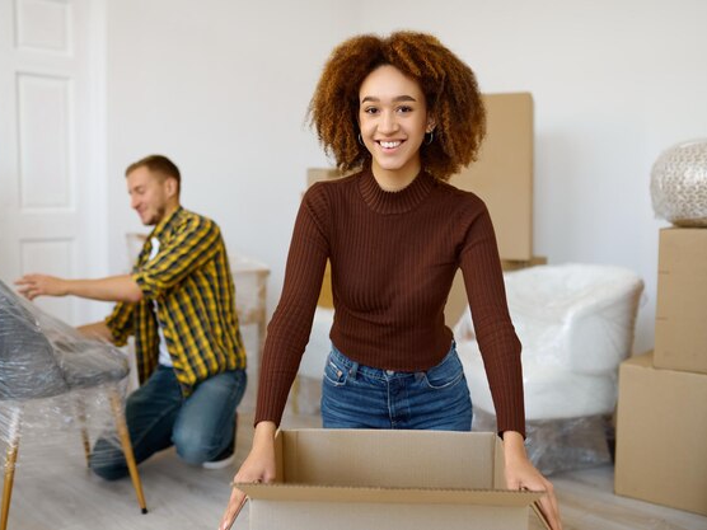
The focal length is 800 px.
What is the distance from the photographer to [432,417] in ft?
4.29

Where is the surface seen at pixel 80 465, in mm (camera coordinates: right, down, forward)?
(-891, 656, 2592)

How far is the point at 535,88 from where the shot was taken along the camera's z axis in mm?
3607

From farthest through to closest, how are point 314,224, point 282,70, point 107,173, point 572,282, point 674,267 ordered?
point 282,70 > point 107,173 > point 572,282 > point 674,267 > point 314,224

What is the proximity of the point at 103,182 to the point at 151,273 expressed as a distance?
1277 mm

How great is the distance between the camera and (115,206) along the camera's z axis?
337cm

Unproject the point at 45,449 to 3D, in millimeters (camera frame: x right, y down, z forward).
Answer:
(-804, 481, 2067)

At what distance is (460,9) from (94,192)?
1937mm

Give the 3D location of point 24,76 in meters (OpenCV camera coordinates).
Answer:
(-1.31, -0.75, 3.17)

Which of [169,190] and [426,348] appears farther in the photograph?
[169,190]

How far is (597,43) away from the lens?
3.39 m

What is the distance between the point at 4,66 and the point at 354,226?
241 cm

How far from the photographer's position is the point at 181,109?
3.60m

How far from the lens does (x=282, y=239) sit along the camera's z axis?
4108mm

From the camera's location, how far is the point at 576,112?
347 cm

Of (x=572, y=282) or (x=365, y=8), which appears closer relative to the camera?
(x=572, y=282)

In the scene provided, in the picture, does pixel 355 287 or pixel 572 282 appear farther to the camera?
pixel 572 282

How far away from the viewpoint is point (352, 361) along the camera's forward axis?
4.29ft

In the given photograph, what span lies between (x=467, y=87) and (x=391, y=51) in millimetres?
126

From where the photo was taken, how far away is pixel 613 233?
11.2 feet

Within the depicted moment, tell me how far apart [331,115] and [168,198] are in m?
1.33

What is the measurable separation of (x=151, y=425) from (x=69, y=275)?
1.16 meters

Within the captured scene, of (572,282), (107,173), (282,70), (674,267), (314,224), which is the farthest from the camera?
(282,70)
